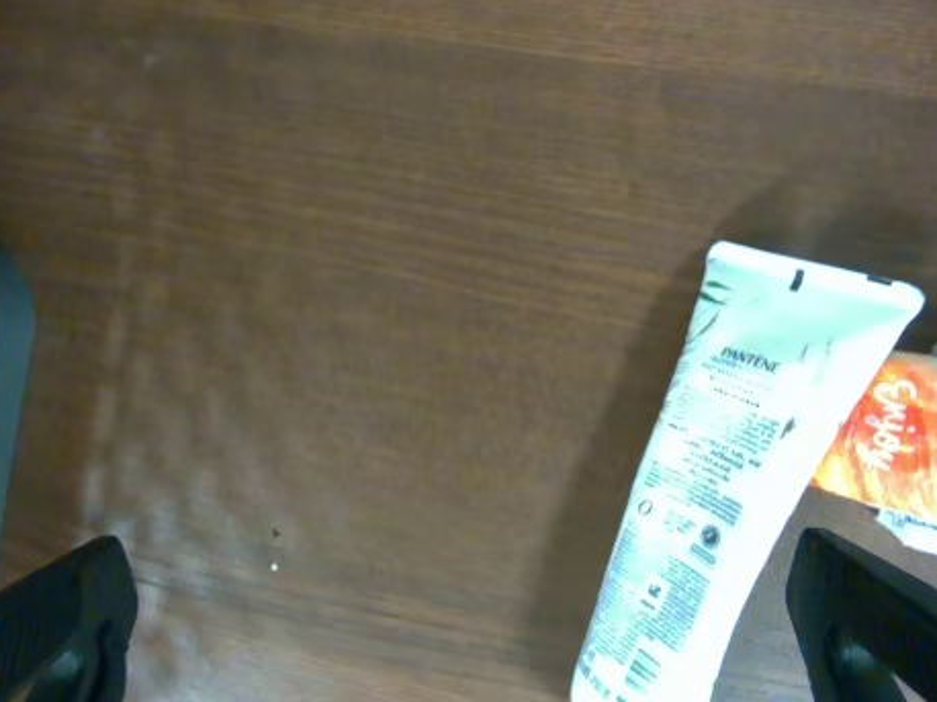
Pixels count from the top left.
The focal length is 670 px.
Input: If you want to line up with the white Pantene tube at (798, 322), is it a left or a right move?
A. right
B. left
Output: A
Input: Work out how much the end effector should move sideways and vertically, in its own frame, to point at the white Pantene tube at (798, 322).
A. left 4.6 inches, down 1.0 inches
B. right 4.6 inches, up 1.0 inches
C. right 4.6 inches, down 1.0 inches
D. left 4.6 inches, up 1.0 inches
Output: C
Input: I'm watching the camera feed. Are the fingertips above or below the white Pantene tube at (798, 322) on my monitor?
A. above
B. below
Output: B
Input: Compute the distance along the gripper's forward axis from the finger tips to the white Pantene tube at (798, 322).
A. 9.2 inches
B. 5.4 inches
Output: B
